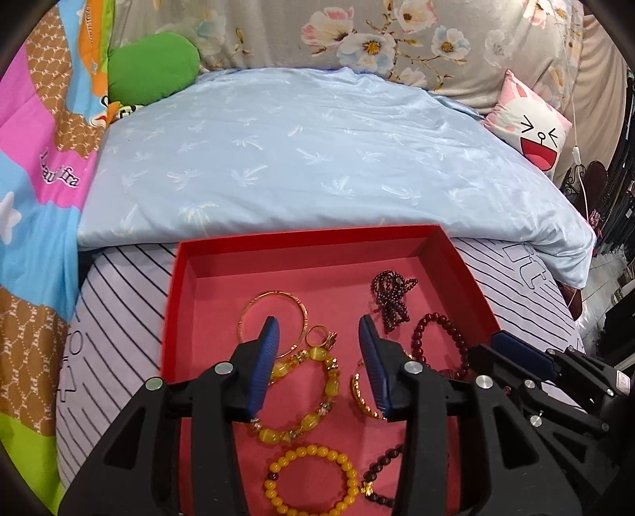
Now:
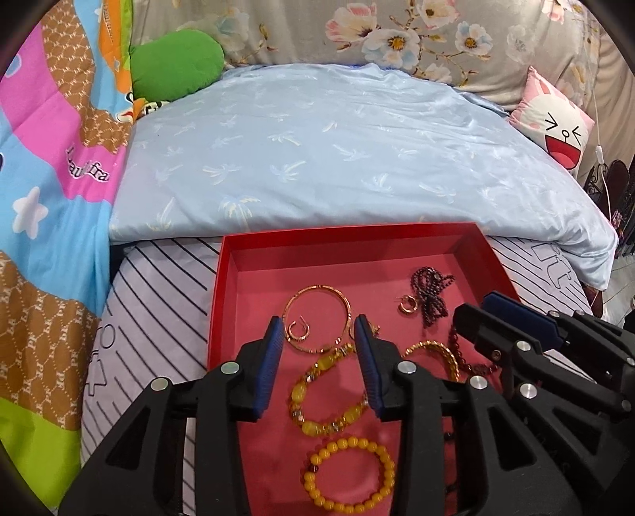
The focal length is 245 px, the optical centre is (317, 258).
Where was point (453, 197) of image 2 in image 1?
[418, 199]
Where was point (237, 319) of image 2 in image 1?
[195, 325]
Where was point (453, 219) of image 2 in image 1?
[416, 221]
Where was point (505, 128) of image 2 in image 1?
[479, 131]
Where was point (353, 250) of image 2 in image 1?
[309, 254]
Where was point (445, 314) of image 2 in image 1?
[406, 319]
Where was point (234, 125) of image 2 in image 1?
[201, 130]
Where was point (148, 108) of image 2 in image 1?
[122, 112]
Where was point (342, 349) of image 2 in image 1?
[298, 356]
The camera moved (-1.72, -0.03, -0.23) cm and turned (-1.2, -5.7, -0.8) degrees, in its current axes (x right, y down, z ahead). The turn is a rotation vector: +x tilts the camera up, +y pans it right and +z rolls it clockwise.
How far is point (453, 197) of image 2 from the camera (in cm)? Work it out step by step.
In image 1: (418, 199)
Lens distortion: too large to triangulate
Estimated depth ≈ 25.4 cm
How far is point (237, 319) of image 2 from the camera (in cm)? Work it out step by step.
In image 1: (195, 325)
Lens distortion: too large to triangulate
Estimated depth ≈ 19.1 cm
